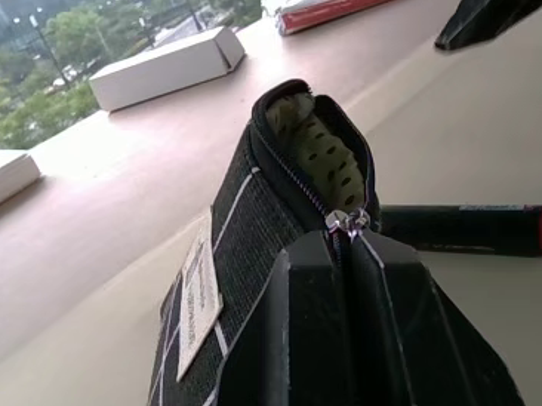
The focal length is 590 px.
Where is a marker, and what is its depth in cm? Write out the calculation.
Position in the image: (524, 231)
Edges: (472, 206), (472, 251)
Size in pixels = 251 - 206 = 45 px
True size ≈ 1.7 cm
Depth = focal length · true size / size in pixels = 590 · 1.7 / 45 = 22.3 cm
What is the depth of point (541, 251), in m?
0.207
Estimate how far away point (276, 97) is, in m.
0.162
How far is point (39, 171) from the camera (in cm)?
55.8
